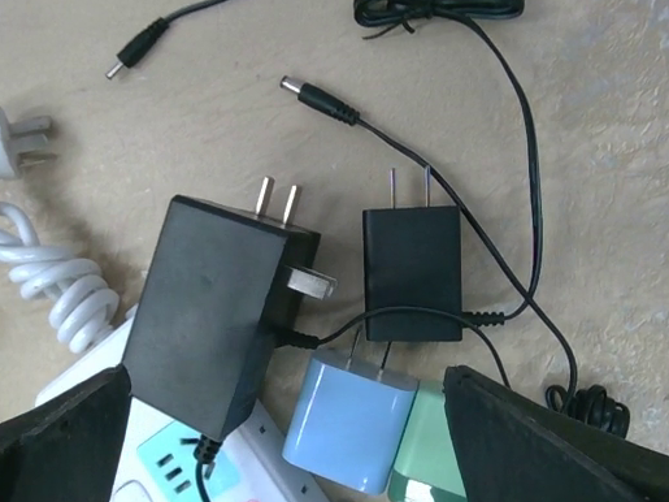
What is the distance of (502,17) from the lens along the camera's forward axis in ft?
0.714

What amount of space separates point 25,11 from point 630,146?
0.891 ft

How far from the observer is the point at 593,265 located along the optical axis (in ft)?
0.713

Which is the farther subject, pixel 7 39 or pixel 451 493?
pixel 7 39

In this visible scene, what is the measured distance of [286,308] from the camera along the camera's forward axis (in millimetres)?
206

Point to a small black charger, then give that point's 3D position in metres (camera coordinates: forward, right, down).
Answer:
[412, 273], at (0.205, 0.027, 0.008)

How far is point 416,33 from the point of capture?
22.9cm

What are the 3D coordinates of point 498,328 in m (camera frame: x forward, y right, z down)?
(0.224, 0.063, 0.030)

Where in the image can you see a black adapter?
[214, 319]

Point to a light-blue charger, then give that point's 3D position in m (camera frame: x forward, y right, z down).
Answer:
(351, 416), at (0.208, 0.006, 0.062)

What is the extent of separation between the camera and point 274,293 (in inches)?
7.26

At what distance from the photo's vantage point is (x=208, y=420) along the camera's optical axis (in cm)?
17.9

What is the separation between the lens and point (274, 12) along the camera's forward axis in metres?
0.239

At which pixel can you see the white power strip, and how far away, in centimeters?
(176, 488), 21.6 centimeters

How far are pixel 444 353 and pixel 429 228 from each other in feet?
0.180

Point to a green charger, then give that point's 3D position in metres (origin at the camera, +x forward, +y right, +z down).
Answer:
[422,468], at (0.203, 0.032, 0.079)

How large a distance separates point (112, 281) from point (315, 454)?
0.404 ft

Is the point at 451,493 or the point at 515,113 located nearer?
the point at 451,493

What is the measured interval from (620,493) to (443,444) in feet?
0.449

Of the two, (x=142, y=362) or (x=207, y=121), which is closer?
(x=142, y=362)

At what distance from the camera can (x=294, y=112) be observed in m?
0.238

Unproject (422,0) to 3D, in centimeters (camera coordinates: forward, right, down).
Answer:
(22.0, 3.3, -9.5)
